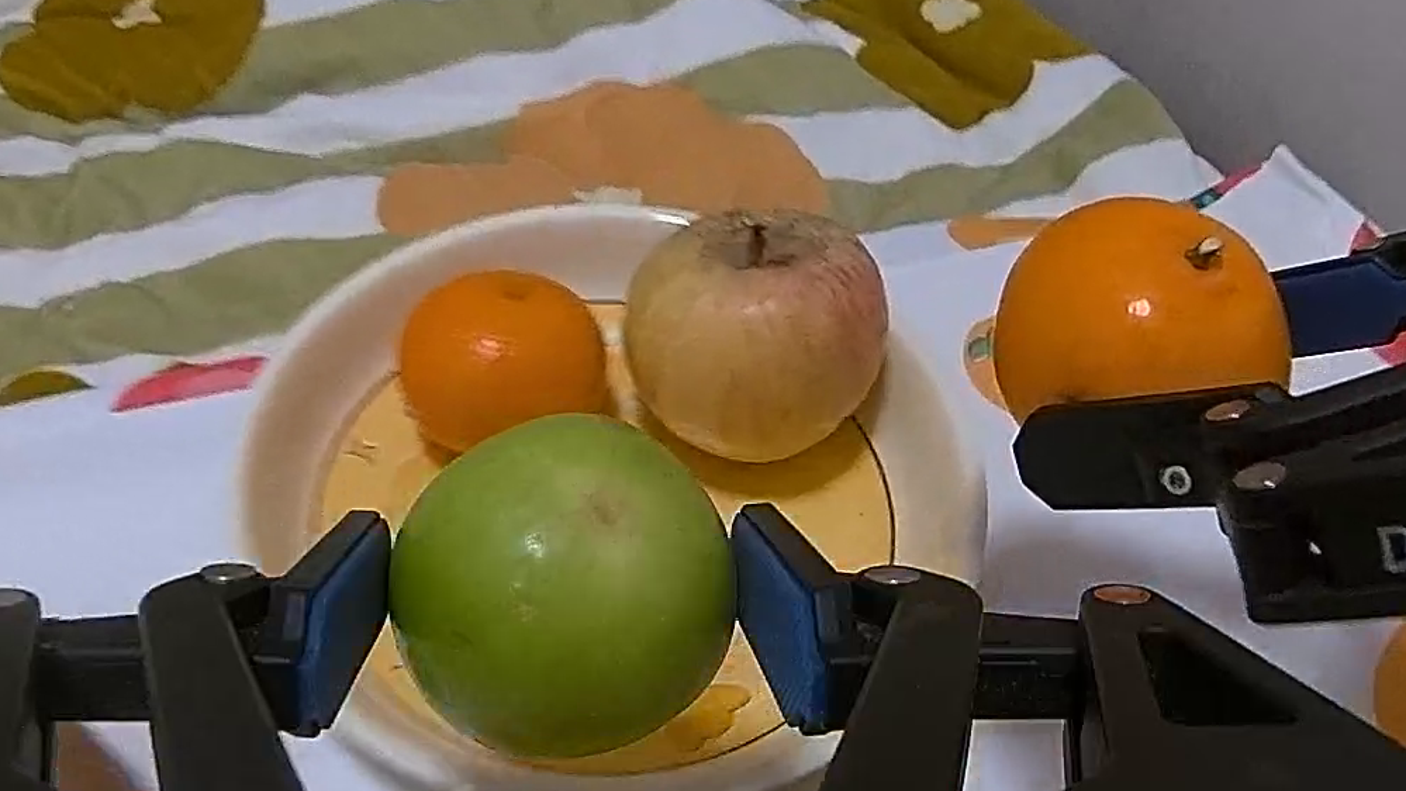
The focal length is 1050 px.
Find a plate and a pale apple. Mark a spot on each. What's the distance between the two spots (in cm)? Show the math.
Plate: pixel (280, 429), depth ≈ 28.5 cm
Pale apple: pixel (756, 348), depth ≈ 26.0 cm
Gap in the image plane ≈ 13.0 cm
Depth gap = 28.5 - 26.0 = 2.5 cm
Distance = √(gap in the image plane² + depth gap²) = √(13.0² + 2.5²) = 13.2 cm
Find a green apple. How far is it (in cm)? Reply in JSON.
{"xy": [559, 580], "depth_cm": 12.9}
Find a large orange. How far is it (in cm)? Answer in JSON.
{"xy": [1136, 308], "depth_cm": 16.1}
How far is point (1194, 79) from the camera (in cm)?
90.6
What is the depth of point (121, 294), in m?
0.642
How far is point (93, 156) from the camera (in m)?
0.738
